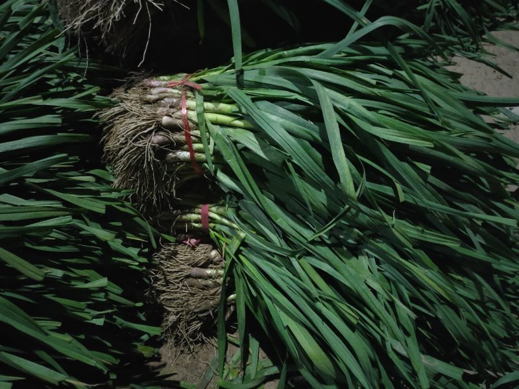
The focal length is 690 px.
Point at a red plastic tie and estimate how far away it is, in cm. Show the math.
Position in the image: (185, 118)
Edges: (184, 76), (197, 173)
Size in the image = √((197 - 184)² + (173 - 76)²) = 98 px
True size ≈ 13.5 cm
Distance = focal length · true size / size in the image = 690 · 13.5 / 98 = 95.1 cm
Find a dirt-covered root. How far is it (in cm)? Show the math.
Position in the image: (144, 146)
Edges: (134, 82), (159, 209)
Size in the image = √((159 - 134)² + (209 - 82)²) = 129 px
True size ≈ 18.0 cm
Distance = focal length · true size / size in the image = 690 · 18.0 / 129 = 96.3 cm
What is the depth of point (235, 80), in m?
0.931
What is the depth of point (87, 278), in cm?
90.7
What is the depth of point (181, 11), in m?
1.026
